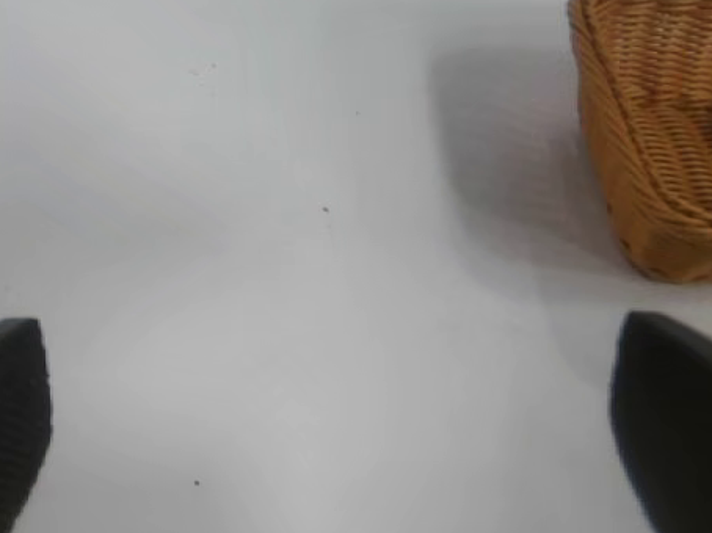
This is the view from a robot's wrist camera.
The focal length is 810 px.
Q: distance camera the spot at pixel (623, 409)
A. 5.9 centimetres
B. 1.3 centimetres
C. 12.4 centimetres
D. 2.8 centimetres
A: C
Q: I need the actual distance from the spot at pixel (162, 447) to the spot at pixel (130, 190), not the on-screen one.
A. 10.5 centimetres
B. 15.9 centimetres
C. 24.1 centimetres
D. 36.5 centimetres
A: B
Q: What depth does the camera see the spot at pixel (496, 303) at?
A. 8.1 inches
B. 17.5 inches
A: B
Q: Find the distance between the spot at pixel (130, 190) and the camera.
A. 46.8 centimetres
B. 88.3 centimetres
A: A
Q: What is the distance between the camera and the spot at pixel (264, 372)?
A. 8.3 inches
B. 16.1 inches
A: B
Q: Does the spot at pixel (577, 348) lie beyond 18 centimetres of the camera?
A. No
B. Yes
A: B
